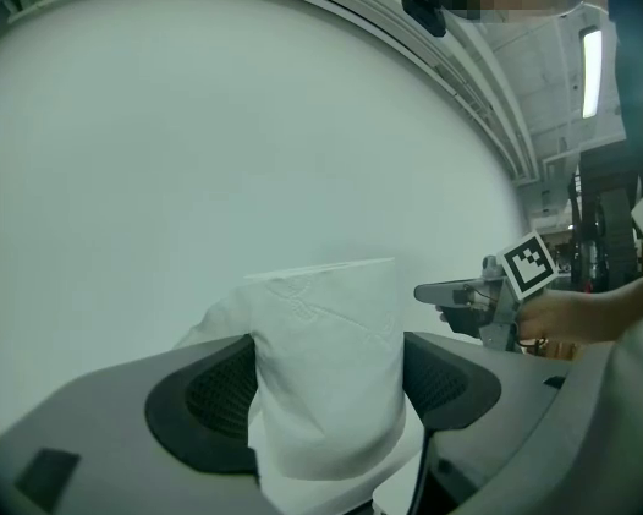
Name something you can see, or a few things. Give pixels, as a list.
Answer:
- ceiling strip light (591, 56)

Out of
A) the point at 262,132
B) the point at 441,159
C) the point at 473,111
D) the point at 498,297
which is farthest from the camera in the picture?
the point at 473,111

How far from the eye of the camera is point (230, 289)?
1.193 ft

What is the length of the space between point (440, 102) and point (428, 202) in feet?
3.666

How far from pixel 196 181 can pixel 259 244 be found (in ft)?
0.656

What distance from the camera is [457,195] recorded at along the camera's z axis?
89.7 cm

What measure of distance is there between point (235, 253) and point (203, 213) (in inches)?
4.34

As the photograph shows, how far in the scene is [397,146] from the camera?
677 mm

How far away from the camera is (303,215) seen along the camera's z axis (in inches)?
17.95

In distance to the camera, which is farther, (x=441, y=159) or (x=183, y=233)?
(x=441, y=159)

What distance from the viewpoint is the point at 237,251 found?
0.377m

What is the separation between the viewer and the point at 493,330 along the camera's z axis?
183 millimetres

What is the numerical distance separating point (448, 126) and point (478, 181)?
51.0 centimetres

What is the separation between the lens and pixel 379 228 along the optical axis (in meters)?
0.575

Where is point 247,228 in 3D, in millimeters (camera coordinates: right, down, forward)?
(-164, -64, 390)

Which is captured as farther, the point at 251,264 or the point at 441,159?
the point at 441,159

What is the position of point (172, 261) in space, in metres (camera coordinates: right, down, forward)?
(-0.297, 0.009, 0.314)

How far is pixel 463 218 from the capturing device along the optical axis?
904 mm
